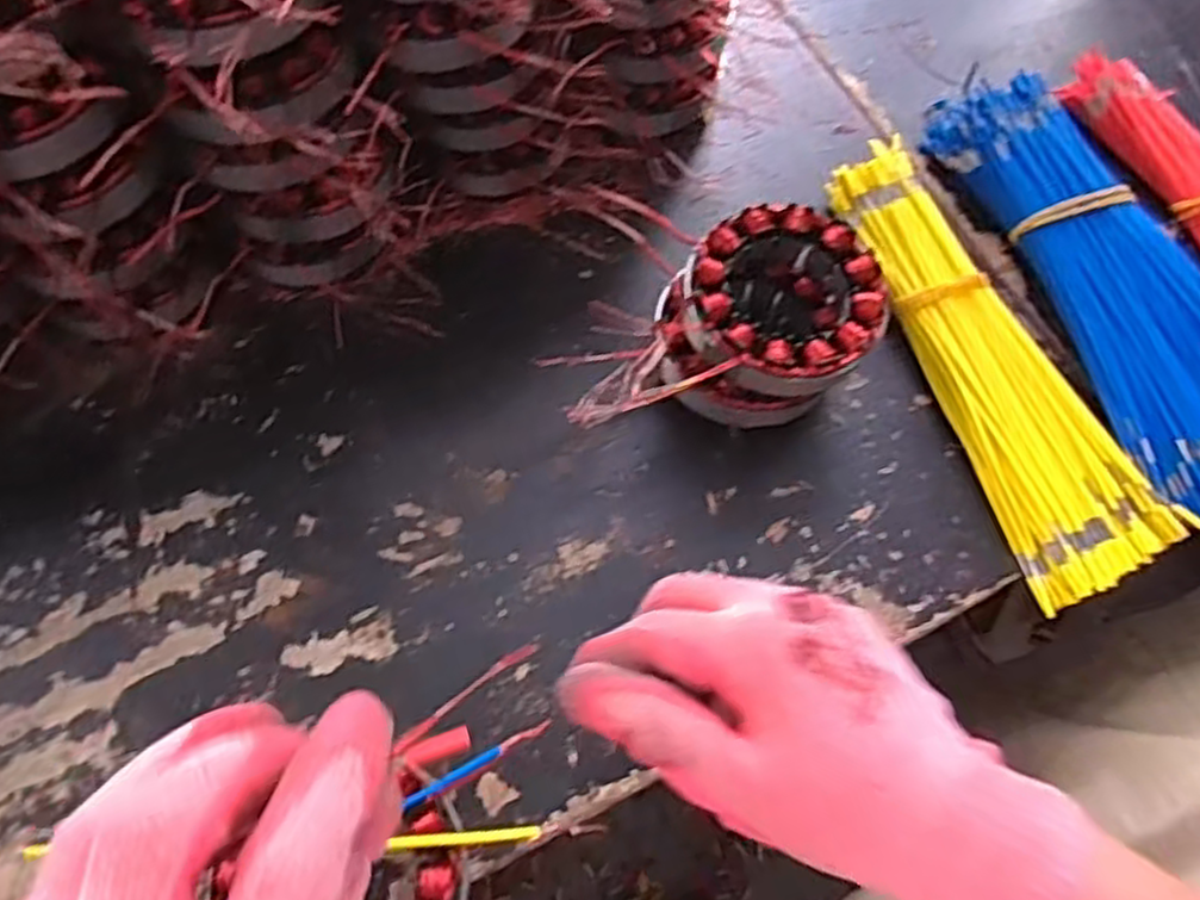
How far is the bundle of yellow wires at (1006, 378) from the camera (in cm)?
43.9
